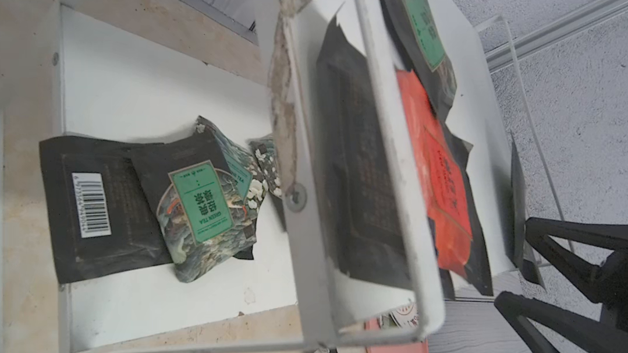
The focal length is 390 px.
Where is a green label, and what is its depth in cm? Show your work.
Location: (196, 184)
Endpoints: (189, 167), (217, 234)
Apparent size = √((217 − 189)² + (234 − 167)²) = 73 px
Physical size ≈ 4.9 cm
Distance from the camera = focal length × physical size ÷ apparent size = 390 × 4.9 ÷ 73 = 26.2 cm
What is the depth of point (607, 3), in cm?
70.0
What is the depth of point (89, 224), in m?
0.22
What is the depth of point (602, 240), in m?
0.24
